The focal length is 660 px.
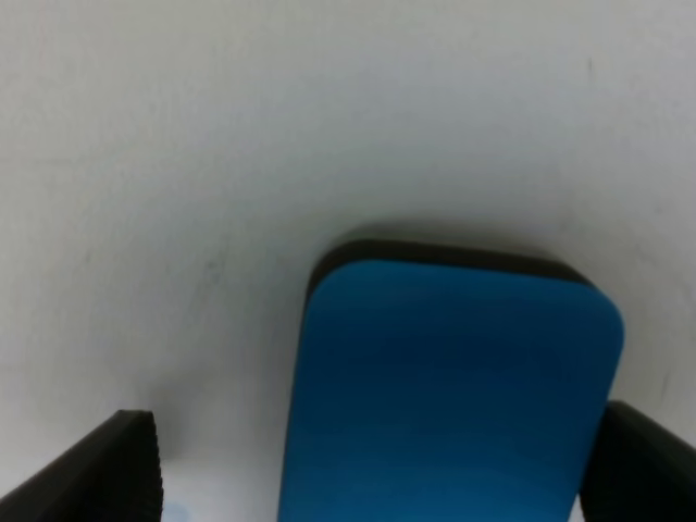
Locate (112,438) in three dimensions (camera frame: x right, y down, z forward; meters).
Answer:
(-0.036, 0.027, 0.103)

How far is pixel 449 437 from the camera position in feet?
0.363

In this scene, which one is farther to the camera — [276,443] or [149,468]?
[276,443]

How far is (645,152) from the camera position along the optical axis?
118mm

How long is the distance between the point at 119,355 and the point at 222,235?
1.28 inches

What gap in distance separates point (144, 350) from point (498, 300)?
7.0 cm

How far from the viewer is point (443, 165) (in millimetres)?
121

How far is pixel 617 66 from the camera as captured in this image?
0.114m

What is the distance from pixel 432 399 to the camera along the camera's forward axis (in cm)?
10.9

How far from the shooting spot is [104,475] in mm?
96

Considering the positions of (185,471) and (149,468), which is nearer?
(149,468)

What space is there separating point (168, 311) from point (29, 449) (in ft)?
0.144

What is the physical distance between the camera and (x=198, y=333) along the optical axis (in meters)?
0.129

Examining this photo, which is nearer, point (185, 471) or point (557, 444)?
point (557, 444)

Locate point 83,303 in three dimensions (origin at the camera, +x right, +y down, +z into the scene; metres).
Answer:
(-0.051, 0.008, 0.127)

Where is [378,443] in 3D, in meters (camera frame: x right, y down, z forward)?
(0.005, 0.030, 0.111)

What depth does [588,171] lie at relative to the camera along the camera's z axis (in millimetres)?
119

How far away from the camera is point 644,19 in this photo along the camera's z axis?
112 mm

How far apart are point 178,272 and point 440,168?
5.3 centimetres

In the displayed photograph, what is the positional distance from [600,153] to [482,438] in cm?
5.4

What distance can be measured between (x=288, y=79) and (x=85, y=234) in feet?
0.154
